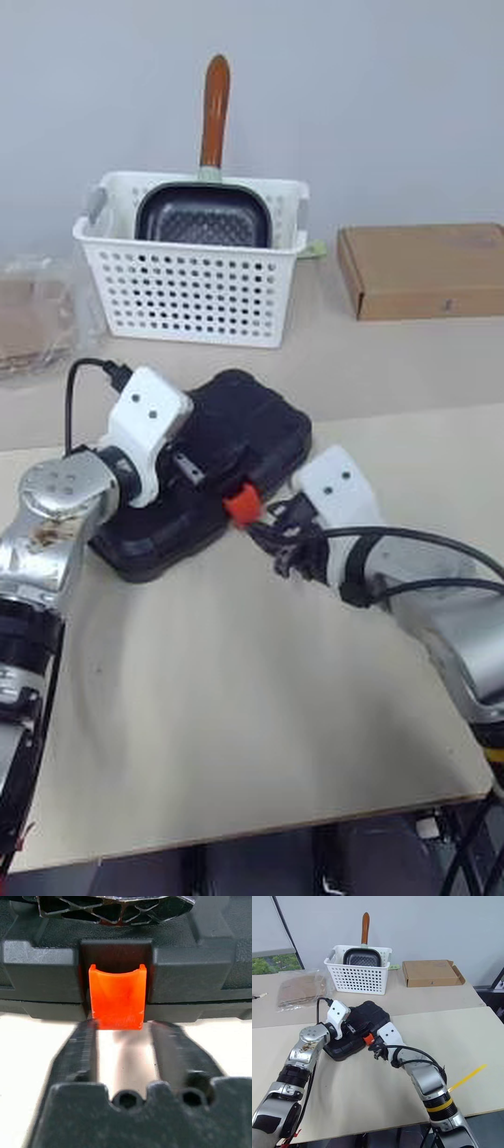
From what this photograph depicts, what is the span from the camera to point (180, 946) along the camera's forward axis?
3.73 inches

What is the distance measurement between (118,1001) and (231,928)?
63mm

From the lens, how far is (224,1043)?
0.137 meters

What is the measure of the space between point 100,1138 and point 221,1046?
0.111 meters

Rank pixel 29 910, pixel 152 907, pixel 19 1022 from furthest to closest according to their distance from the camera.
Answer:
1. pixel 19 1022
2. pixel 29 910
3. pixel 152 907

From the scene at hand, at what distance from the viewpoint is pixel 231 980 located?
0.105 metres

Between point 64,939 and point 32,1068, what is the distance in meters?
0.076

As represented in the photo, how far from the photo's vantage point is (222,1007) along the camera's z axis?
123 millimetres

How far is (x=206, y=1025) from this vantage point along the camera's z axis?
14.3 centimetres

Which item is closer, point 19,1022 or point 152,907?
point 152,907

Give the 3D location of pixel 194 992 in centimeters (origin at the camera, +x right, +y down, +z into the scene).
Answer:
(3.5, -1.5, 10.8)

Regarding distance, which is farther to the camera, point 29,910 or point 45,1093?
point 29,910

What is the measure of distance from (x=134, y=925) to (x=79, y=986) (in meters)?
0.039

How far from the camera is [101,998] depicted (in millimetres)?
104

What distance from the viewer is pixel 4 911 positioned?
10.7 cm

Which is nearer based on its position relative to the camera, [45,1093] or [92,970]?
[45,1093]

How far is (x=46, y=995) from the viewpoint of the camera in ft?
0.358

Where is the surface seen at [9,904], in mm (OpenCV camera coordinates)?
(-66, -66, 111)

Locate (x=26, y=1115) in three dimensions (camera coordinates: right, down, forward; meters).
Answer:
(-0.053, 0.050, 0.106)

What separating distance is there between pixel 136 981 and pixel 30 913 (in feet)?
0.228

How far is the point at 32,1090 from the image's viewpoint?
114mm

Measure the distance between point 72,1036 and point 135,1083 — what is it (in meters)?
0.054

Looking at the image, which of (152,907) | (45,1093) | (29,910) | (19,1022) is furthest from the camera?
(19,1022)
